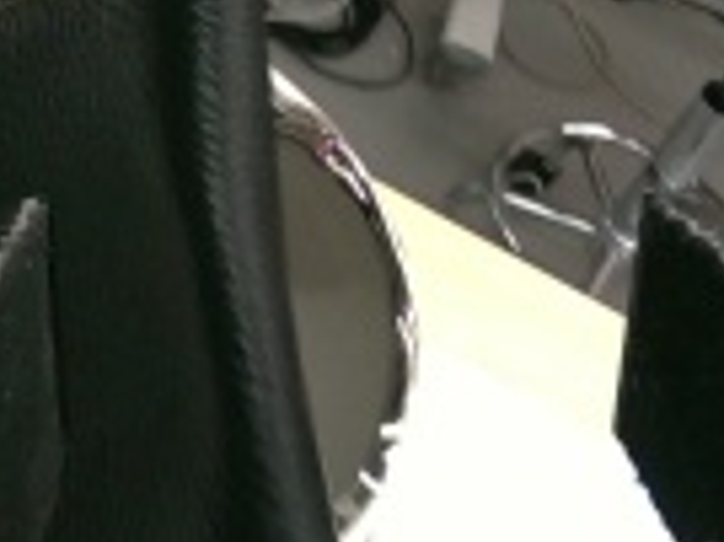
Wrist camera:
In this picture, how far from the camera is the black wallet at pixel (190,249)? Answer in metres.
0.150 metres.
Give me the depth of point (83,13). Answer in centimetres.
16.7 centimetres.
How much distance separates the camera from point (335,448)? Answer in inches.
7.6 inches.
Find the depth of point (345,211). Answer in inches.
8.4 inches.
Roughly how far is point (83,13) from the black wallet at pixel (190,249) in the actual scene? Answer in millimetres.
42 millimetres.
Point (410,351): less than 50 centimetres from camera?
Yes.
